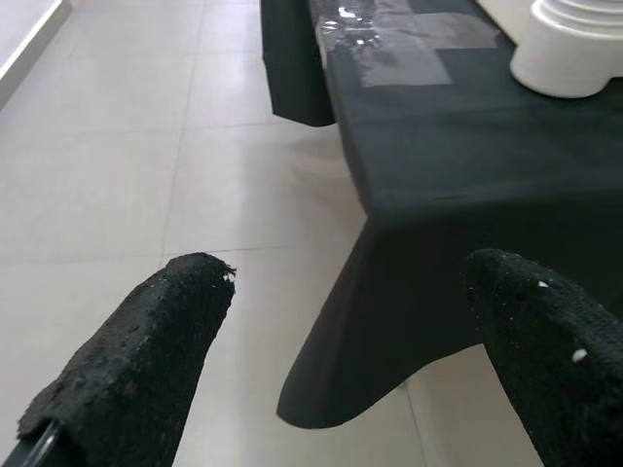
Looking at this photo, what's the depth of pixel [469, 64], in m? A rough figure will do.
It's roughly 0.25 m from the lens.
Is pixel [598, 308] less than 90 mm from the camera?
yes
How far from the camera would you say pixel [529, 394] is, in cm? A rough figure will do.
It's 7 cm away.
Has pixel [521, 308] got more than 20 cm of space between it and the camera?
no
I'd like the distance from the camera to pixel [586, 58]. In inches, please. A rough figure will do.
Pixel [586, 58] sits about 8 in away.
